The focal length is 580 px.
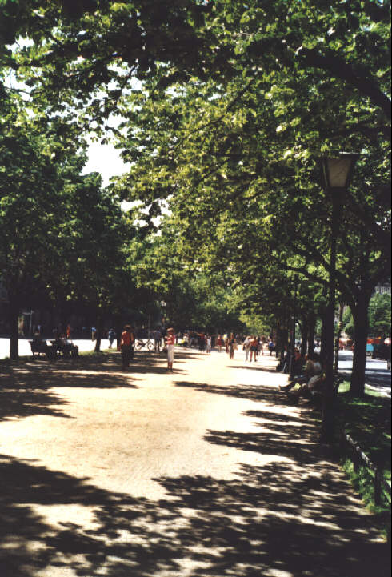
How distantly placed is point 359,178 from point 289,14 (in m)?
7.27

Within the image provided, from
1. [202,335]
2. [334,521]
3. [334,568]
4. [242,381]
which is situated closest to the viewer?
[334,568]

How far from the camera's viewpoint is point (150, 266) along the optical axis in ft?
84.5

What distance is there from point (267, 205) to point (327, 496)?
7.72 metres

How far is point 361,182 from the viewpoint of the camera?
15000 mm

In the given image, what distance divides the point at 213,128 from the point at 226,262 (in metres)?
8.46

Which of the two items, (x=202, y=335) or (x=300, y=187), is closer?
(x=300, y=187)

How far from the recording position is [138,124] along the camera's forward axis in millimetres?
11438

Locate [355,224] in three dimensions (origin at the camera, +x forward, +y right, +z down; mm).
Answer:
(16016, 4393, -1761)

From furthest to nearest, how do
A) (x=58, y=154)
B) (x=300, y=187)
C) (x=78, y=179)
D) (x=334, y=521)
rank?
(x=78, y=179) > (x=300, y=187) > (x=58, y=154) > (x=334, y=521)

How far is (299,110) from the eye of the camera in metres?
9.09

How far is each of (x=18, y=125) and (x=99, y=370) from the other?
16.0 metres

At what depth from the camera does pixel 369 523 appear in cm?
602

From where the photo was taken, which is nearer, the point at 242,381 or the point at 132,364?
the point at 242,381

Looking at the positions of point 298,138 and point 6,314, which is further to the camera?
point 6,314

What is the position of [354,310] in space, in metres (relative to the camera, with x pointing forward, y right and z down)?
(17.20, 4.67, 0.64)

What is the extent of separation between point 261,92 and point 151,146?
2.45 meters

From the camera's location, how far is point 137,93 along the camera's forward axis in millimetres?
10508

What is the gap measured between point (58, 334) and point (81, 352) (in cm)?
535

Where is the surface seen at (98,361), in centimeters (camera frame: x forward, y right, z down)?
(3112, -524, 389)

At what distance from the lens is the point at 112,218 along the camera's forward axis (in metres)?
31.2

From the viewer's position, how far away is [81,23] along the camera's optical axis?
25.0 feet

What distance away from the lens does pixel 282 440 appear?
35.1ft
